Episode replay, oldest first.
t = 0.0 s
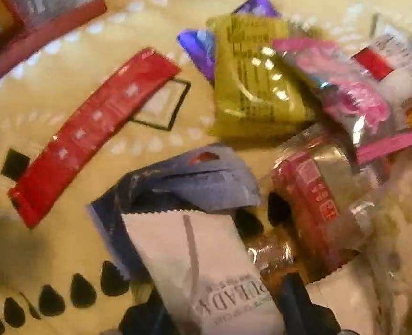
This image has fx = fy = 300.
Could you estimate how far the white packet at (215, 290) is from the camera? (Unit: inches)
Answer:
about 3.8 inches
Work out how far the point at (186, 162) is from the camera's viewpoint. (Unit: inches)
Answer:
about 5.0 inches
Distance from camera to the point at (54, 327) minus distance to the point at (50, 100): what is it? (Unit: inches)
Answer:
about -2.1 inches
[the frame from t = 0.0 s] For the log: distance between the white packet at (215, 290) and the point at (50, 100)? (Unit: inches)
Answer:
about 6.0 inches
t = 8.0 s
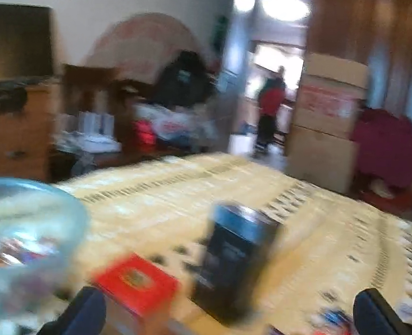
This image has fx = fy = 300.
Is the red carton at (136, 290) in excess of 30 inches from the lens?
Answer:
nope
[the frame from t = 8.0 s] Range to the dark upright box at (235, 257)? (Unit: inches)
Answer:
about 17.7 inches
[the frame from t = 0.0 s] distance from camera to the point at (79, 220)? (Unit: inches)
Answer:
about 5.3 inches
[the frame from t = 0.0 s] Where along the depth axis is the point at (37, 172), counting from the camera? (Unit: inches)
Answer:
about 5.7 inches
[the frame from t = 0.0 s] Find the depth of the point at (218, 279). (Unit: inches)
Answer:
about 3.9 inches
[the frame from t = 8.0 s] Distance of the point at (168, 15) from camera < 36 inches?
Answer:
nope
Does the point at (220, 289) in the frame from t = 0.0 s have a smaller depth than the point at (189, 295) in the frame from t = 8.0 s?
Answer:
yep
